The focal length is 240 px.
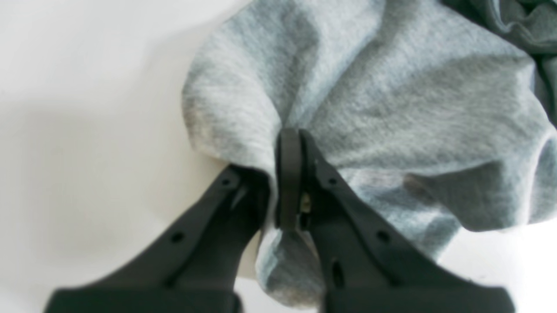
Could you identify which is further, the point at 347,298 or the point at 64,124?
the point at 64,124

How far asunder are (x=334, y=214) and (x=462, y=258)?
0.468 ft

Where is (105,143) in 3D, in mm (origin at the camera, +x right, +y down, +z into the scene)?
(-85, -7, 112)

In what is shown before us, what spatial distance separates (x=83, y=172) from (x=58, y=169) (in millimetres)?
11

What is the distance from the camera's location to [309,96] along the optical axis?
11.6cm

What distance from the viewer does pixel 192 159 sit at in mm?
121

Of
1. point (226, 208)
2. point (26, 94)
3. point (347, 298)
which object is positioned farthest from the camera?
point (26, 94)

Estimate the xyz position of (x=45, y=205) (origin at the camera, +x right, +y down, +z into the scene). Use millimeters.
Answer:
(-111, 22, 108)

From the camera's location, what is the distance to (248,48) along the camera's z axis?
0.113 m

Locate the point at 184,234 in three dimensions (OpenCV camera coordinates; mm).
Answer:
(-26, 20, 63)

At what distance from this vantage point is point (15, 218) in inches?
4.17

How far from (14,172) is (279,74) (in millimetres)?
130

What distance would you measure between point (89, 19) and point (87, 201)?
8.5 centimetres

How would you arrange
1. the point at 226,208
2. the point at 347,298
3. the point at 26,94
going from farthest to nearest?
the point at 26,94, the point at 226,208, the point at 347,298

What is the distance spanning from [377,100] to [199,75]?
0.290 feet

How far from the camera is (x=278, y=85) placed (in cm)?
11.7

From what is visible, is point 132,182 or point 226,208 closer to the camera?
point 226,208

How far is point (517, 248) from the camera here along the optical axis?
0.171m

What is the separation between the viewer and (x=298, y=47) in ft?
0.380

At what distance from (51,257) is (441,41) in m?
0.226

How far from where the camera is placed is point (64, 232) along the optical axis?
0.111 meters

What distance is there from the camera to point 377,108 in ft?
0.403

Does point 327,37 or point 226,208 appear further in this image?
point 327,37
